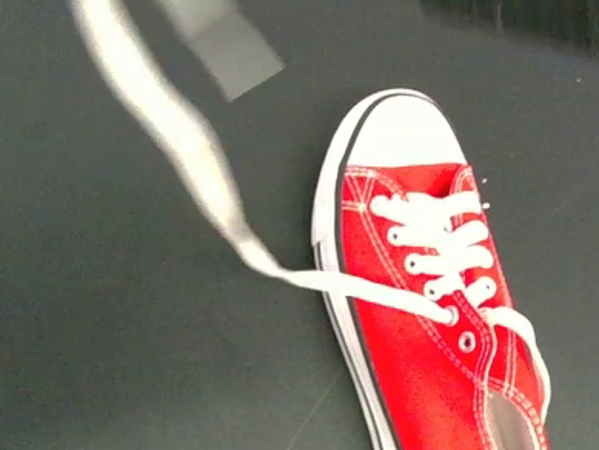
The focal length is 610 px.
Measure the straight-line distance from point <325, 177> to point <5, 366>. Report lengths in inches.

About 6.4 in, straight-line.

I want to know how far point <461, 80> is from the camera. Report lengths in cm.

It's 39.7 cm away.

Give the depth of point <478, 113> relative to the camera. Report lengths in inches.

Its depth is about 15.4 in.

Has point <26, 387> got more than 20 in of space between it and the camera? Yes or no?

No

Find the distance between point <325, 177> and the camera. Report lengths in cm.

About 30.8 cm from the camera.

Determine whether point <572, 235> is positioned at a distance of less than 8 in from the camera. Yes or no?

No

